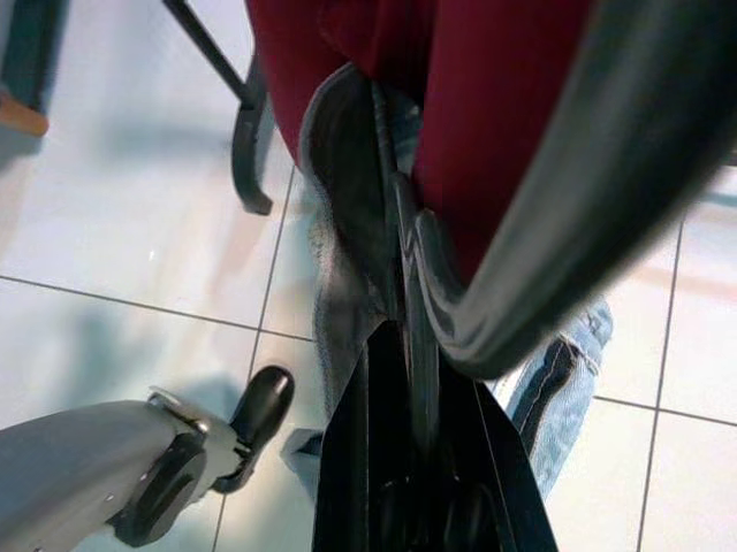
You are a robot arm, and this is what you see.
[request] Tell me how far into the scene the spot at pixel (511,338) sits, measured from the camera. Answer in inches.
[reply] Roughly 2.7 in.
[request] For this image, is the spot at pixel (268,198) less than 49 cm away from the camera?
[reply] No
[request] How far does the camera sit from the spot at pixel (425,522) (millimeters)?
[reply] 65 mm from the camera.
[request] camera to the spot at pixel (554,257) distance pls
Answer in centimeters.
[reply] The camera is 6.0 cm from the spot at pixel (554,257).
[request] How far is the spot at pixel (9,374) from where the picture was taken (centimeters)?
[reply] It's 69.8 cm away.
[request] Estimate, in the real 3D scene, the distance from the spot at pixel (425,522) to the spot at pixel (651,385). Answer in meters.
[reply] Somewhere around 0.666 m.
